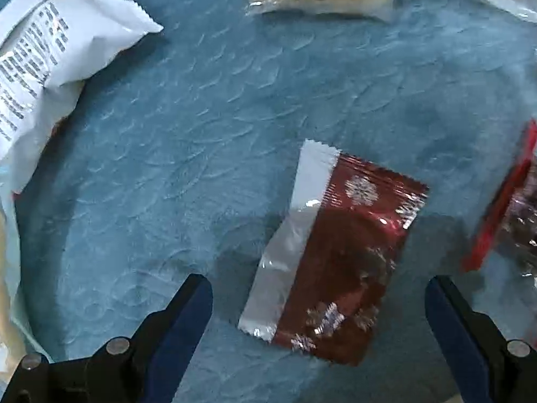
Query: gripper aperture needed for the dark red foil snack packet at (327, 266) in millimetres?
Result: 47
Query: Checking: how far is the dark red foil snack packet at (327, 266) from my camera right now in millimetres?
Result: 120
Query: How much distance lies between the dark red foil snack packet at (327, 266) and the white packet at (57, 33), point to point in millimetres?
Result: 147
